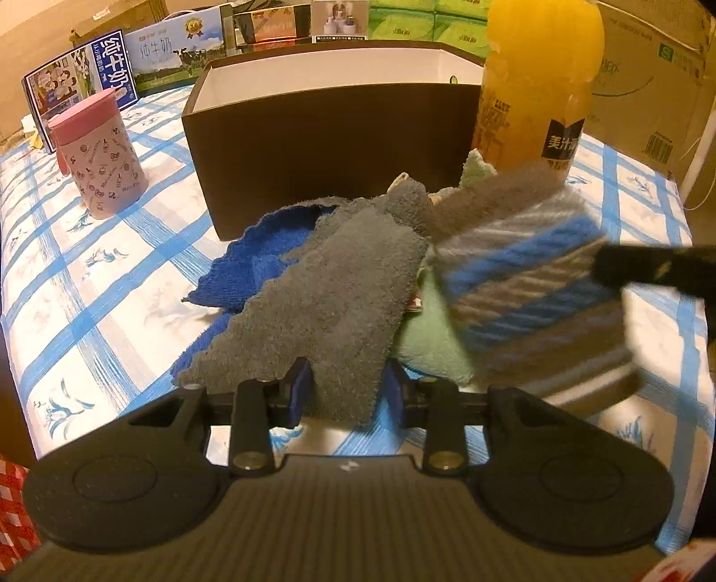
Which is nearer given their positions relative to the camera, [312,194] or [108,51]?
[312,194]

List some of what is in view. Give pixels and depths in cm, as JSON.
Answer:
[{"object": "brown box", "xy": [331, 134], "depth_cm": 23.0}, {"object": "counter", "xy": [111, 287], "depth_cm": 24.3}]

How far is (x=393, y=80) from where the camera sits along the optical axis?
1.415 feet

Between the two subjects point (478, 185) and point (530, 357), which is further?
point (478, 185)

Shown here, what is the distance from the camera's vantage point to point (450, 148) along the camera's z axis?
0.868 ft

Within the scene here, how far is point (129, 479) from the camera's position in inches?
1.74

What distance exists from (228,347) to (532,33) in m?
0.266

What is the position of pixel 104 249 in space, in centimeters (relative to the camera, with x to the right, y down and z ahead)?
(-25.3, -3.6, 27.5)

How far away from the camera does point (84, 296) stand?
0.236m

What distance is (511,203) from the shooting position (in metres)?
0.151

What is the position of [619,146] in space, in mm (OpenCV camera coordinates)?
(511, -261, 435)

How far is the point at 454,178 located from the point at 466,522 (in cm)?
29.8

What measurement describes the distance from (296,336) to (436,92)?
0.205m

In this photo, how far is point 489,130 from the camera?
0.211 m

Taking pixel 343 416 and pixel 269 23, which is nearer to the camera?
pixel 343 416

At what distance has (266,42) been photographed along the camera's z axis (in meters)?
0.636

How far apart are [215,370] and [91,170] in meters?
0.292

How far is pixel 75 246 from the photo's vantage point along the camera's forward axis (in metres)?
0.280
